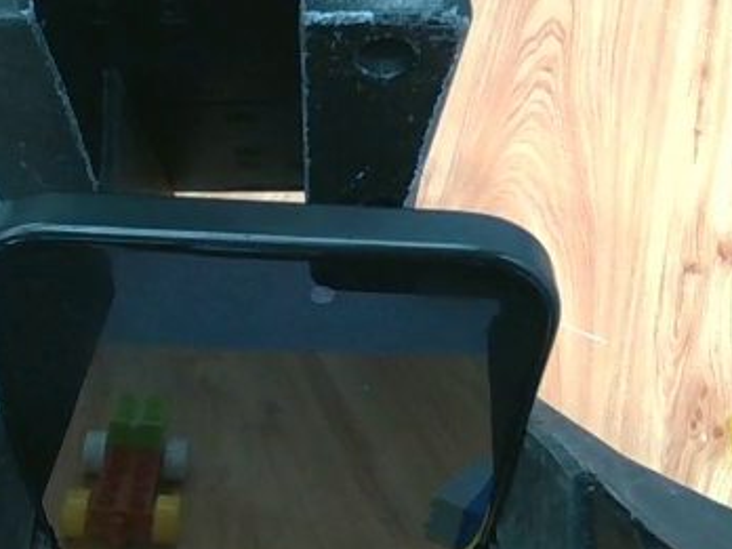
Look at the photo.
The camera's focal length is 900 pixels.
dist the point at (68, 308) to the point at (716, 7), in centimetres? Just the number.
48.1

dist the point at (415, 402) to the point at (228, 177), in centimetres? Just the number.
6.3

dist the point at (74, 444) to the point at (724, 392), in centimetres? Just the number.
36.3

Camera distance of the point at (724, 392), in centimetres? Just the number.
41.6

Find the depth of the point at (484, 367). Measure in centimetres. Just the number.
10.7

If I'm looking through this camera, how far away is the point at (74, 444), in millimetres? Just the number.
113

